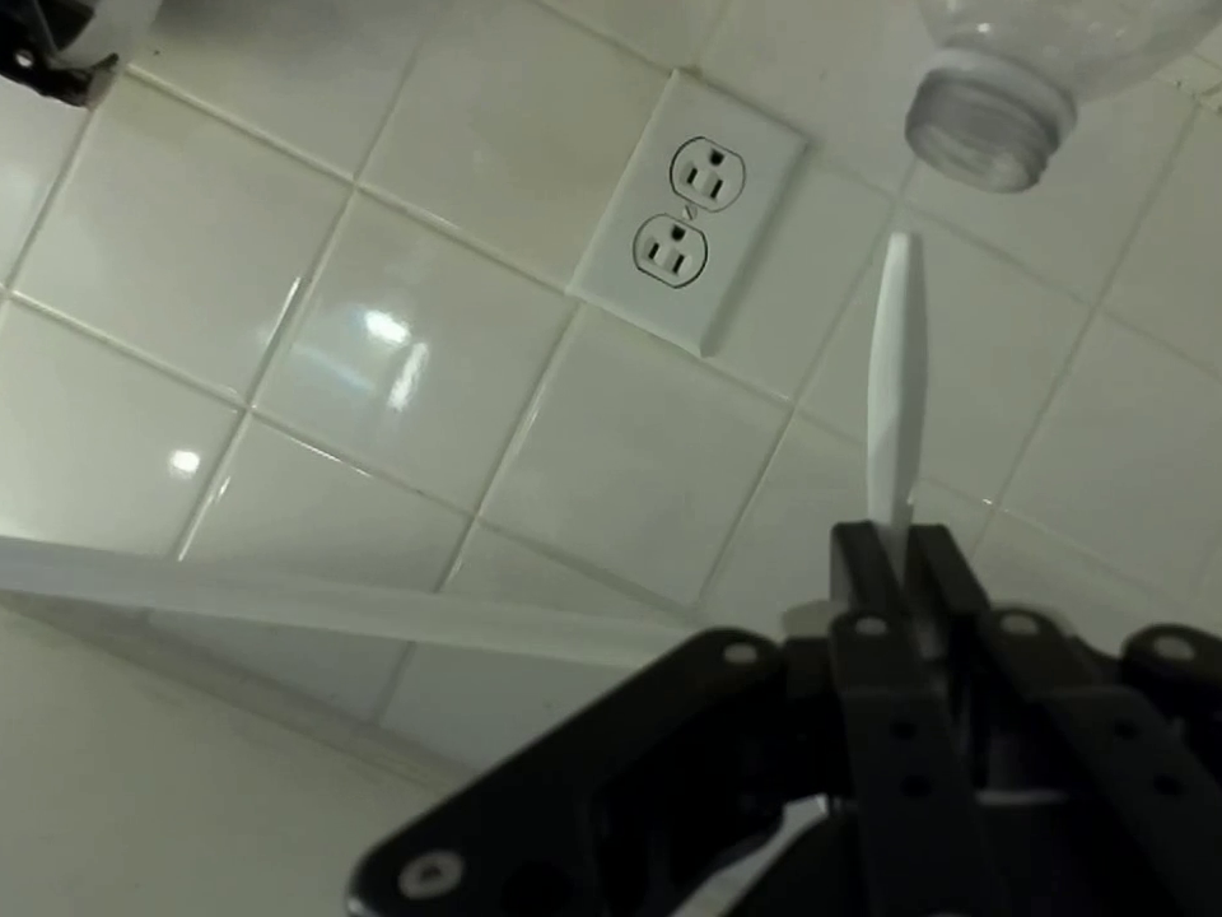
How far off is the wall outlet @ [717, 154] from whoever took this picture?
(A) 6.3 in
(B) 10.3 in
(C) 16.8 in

(C) 16.8 in

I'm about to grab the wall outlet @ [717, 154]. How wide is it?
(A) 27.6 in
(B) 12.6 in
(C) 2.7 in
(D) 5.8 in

(C) 2.7 in

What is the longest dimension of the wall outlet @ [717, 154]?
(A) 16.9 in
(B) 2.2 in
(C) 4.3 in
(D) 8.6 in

(C) 4.3 in

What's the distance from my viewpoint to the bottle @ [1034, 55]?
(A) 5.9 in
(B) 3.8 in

(A) 5.9 in

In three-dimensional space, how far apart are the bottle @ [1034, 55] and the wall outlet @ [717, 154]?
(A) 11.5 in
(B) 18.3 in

(A) 11.5 in

